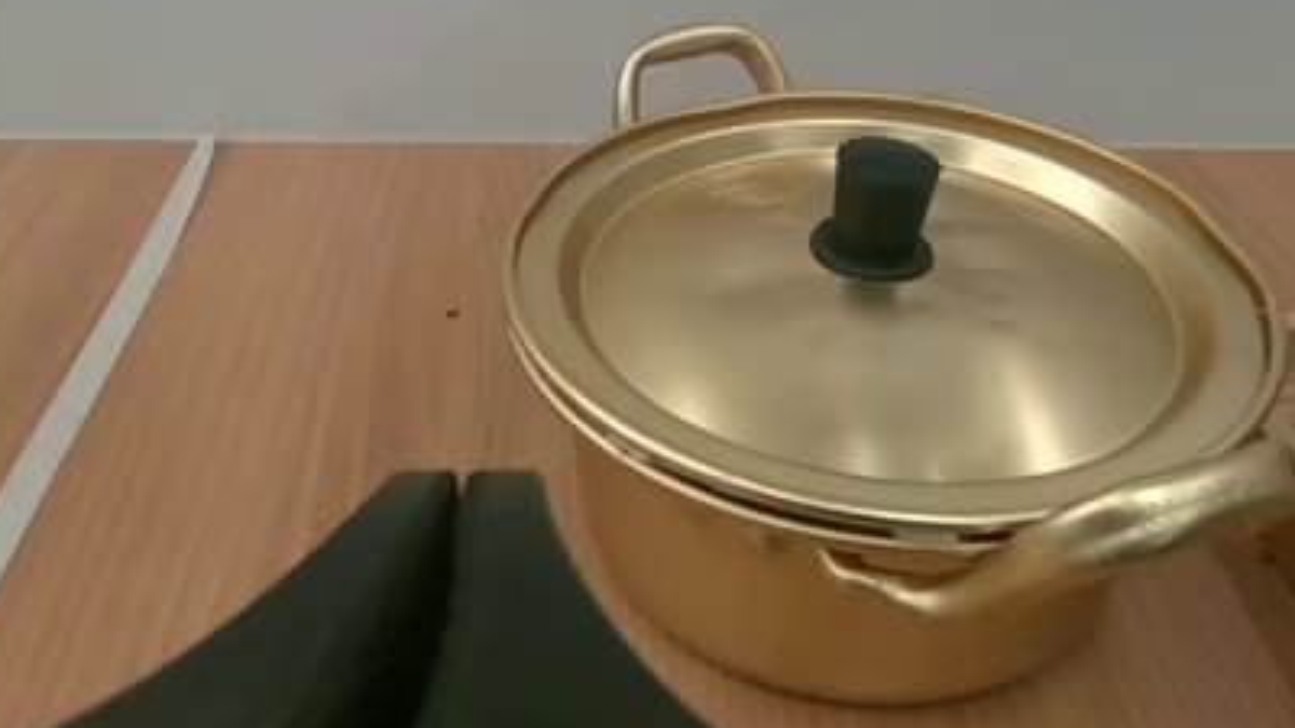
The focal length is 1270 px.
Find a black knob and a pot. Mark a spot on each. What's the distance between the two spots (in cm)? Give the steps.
Black knob: at (869, 241), depth ≈ 27.3 cm
Pot: at (895, 370), depth ≈ 25.2 cm
Gap in the image plane ≈ 2.5 cm
Depth gap = 27.3 - 25.2 = 2.1 cm
Straight-line distance = √(gap in the image plane² + depth gap²) = √(2.5² + 2.1²) = 3.3 cm
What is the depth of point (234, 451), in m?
0.339
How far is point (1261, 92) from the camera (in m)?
0.485
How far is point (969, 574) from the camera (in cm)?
21.6
